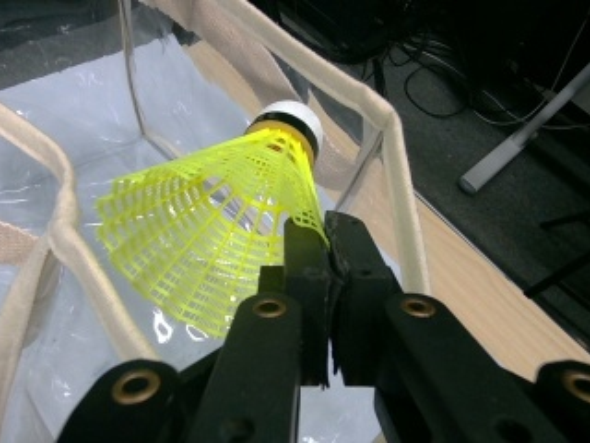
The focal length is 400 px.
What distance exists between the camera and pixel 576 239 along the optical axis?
1330 millimetres

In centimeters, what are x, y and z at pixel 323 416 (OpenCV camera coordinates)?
(2.0, 13.4, 27.7)

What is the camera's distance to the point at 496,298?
38.7cm

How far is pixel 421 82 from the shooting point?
5.148ft

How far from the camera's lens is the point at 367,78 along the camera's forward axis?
148.7 centimetres

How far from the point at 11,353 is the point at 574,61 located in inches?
66.44

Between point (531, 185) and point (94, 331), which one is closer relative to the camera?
point (94, 331)

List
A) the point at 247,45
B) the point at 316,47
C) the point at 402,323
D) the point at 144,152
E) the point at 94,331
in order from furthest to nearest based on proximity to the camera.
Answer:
the point at 316,47, the point at 144,152, the point at 94,331, the point at 247,45, the point at 402,323

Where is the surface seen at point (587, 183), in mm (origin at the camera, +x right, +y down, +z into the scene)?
(1074, -139, 1484)

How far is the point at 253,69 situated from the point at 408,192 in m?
0.126

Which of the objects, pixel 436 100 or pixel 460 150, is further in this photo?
pixel 436 100

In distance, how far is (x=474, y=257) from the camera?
406mm

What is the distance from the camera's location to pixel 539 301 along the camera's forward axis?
3.895ft

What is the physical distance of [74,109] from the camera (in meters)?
0.356

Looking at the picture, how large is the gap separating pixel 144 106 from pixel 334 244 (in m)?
0.342

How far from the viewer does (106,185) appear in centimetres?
32.9

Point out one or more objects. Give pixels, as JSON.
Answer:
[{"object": "yellow shuttlecock", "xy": [216, 237]}]

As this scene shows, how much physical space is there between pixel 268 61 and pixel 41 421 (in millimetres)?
248
